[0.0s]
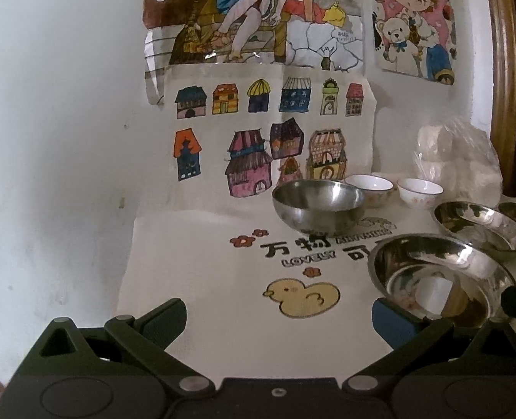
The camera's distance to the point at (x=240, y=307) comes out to 25 centimetres.
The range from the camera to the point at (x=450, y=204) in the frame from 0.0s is 37 centimetres.
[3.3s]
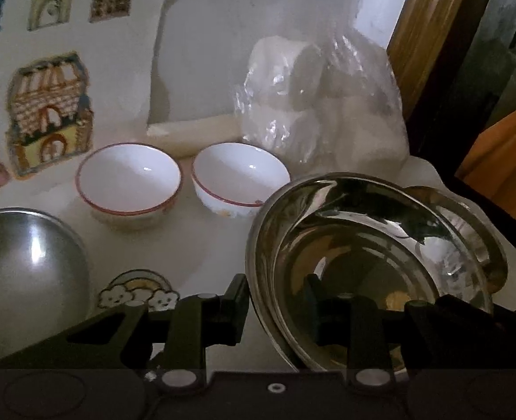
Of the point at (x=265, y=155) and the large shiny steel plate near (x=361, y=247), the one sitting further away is the point at (x=265, y=155).
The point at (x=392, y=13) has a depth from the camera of 40 centimetres.
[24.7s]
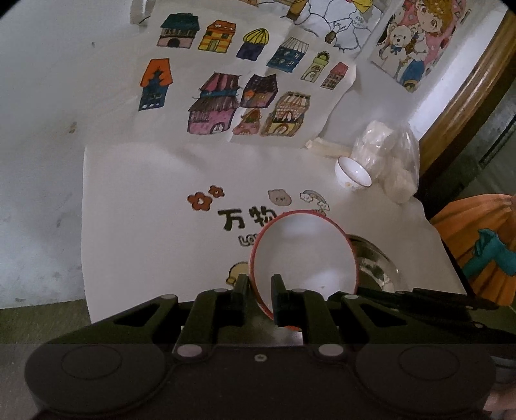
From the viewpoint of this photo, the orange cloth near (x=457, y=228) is 69 centimetres away.
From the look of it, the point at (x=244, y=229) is 30 centimetres from the camera.
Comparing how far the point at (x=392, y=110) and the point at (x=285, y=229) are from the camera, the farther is the point at (x=392, y=110).
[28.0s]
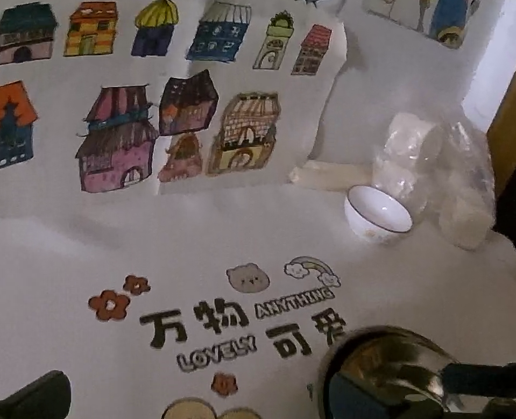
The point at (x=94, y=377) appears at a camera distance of 23 centimetres.
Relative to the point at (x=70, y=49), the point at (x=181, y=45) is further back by 5 centimetres.
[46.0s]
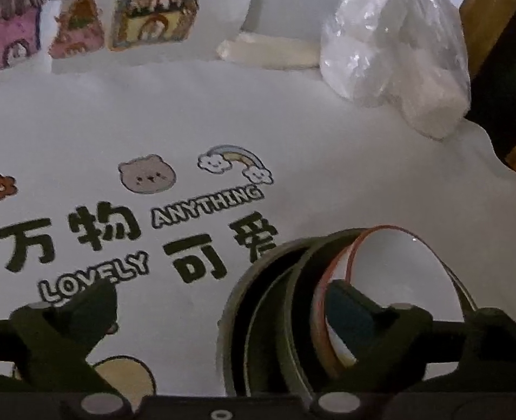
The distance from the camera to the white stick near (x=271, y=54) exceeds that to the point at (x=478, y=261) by 7 centimetres.
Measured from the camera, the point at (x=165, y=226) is 25 centimetres away.
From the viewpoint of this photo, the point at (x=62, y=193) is 23 centimetres away.
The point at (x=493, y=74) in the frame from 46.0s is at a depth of 58 centimetres.
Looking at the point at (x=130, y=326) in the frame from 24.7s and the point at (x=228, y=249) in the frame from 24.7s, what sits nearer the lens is the point at (x=130, y=326) in the frame from 24.7s.
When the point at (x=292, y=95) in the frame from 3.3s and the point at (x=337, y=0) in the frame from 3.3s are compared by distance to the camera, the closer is the point at (x=292, y=95) in the frame from 3.3s.
